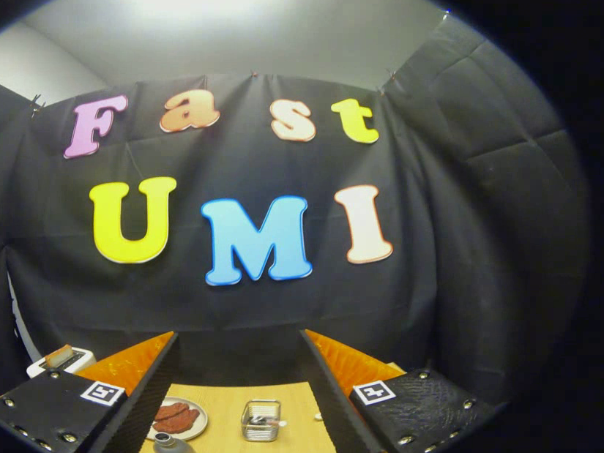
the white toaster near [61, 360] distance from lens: 0.240 m
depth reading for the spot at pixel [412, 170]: 0.875 m
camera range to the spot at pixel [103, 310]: 0.515 m
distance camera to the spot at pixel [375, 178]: 0.850 m
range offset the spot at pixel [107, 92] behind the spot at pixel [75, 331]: 0.165 m
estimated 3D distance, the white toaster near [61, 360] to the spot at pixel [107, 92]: 1.168 m
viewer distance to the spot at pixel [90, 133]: 0.583 m
